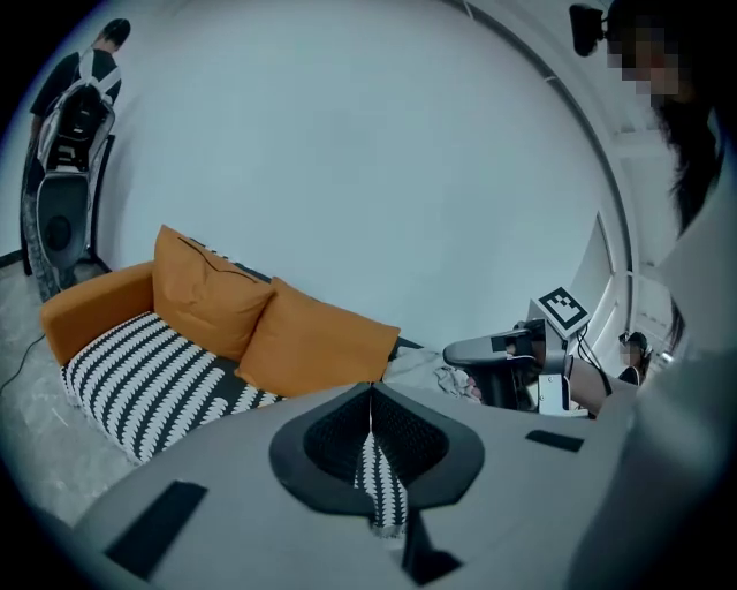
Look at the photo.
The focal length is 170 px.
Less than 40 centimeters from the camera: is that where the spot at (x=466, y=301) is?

Nope

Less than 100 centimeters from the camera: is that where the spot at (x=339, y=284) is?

Yep

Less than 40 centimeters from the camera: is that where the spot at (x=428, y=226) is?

Nope

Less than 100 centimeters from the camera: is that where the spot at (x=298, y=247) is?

Yep

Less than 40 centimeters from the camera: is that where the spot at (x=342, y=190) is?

Nope

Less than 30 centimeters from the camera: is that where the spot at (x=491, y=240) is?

Nope

